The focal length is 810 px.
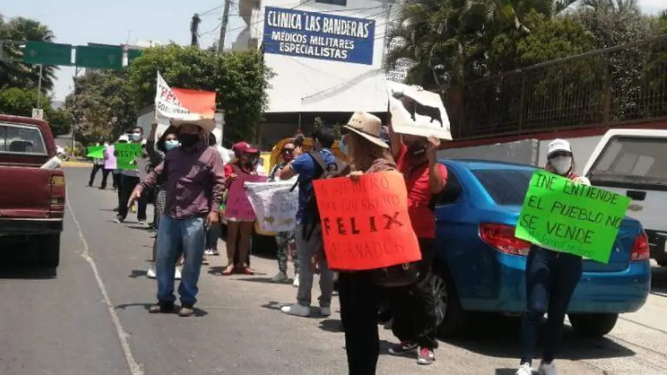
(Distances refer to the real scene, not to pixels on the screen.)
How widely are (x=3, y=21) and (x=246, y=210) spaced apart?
226 feet

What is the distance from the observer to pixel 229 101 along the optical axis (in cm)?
3438

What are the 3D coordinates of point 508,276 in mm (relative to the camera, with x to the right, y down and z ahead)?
(1316, 670, 6117)

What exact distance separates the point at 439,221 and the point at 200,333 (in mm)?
2203

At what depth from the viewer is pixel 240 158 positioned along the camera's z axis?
10258 mm

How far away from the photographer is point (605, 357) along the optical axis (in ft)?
21.8

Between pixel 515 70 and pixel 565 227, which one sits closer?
pixel 565 227

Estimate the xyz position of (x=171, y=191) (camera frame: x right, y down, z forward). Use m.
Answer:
(-1.46, 0.04, 7.32)

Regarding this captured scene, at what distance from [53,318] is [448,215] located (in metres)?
3.49

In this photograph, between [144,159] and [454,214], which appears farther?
[144,159]

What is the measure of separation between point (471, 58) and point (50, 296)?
15277mm

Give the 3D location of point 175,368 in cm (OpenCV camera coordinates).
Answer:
(-109, 125, 562)

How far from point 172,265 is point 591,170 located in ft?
18.9

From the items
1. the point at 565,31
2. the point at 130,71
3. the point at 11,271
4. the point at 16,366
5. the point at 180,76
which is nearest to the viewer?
the point at 16,366

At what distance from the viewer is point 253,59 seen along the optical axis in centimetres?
3488

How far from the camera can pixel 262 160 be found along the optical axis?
41.1ft

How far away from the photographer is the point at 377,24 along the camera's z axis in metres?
50.4

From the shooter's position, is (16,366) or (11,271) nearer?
(16,366)

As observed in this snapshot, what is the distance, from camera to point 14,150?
980cm

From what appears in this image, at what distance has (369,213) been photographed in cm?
437

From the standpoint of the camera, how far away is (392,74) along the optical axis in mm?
33906

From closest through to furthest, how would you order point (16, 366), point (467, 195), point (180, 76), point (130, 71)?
1. point (16, 366)
2. point (467, 195)
3. point (180, 76)
4. point (130, 71)

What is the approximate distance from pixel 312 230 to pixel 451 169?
1337 millimetres
